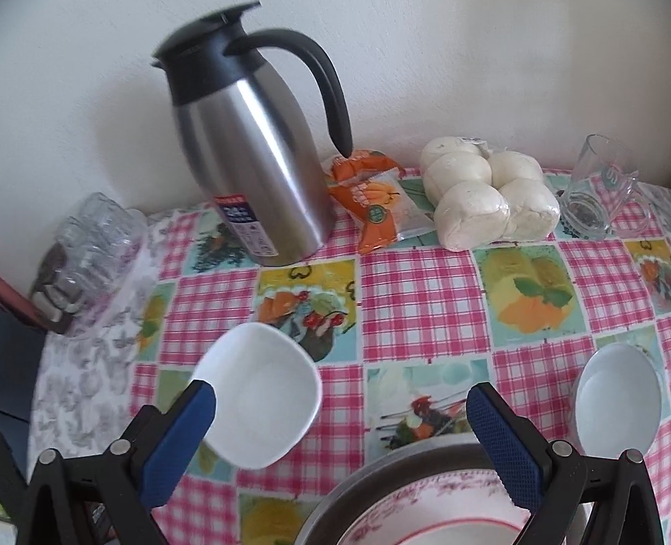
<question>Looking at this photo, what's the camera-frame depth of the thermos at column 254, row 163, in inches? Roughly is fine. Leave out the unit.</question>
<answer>10</answer>
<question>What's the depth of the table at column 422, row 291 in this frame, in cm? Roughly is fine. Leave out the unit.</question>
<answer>30</answer>
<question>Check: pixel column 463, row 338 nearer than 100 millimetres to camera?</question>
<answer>No.</answer>
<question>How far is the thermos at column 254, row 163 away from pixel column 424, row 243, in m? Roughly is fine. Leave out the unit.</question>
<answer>0.20</answer>
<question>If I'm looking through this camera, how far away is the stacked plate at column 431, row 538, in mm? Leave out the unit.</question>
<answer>155</answer>
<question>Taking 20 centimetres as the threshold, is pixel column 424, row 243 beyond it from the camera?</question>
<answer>Yes.</answer>
